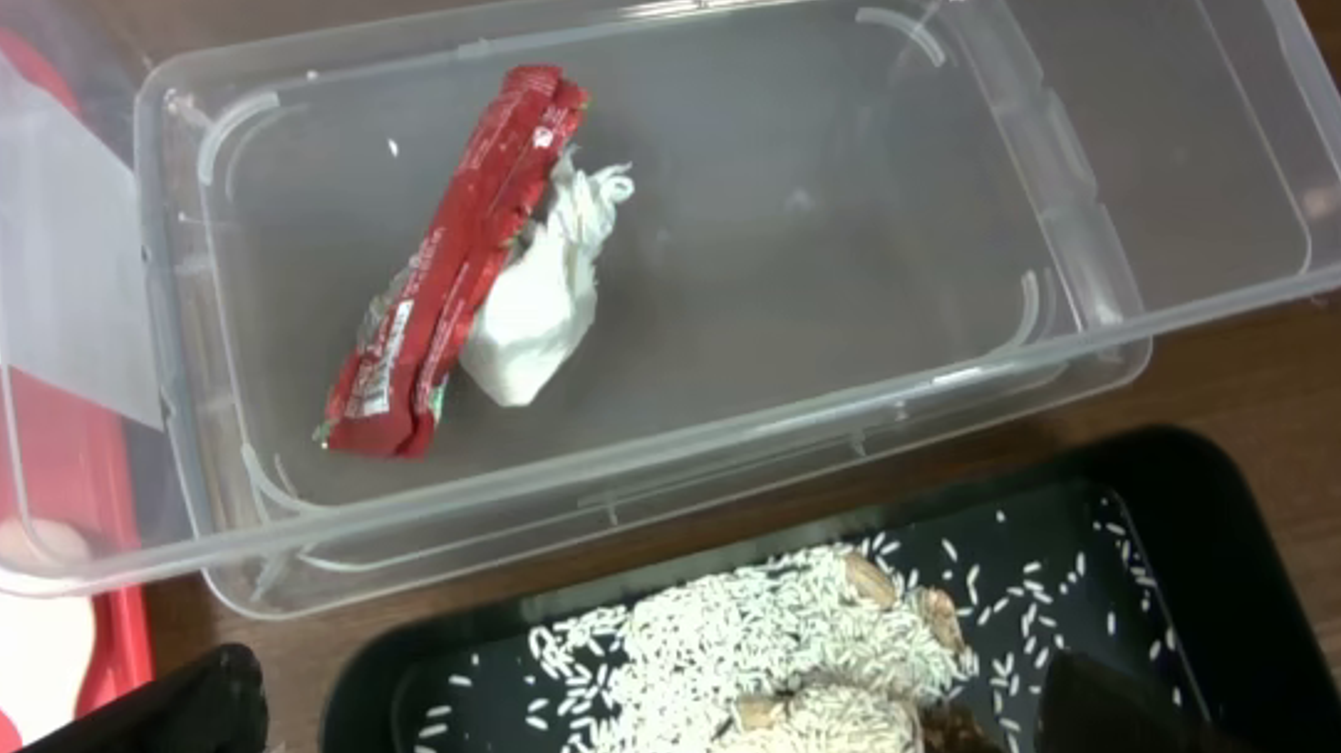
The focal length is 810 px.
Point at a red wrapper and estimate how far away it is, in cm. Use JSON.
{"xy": [395, 370], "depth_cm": 21.4}
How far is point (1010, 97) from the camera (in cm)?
31.1
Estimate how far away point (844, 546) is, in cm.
24.8
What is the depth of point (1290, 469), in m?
0.277
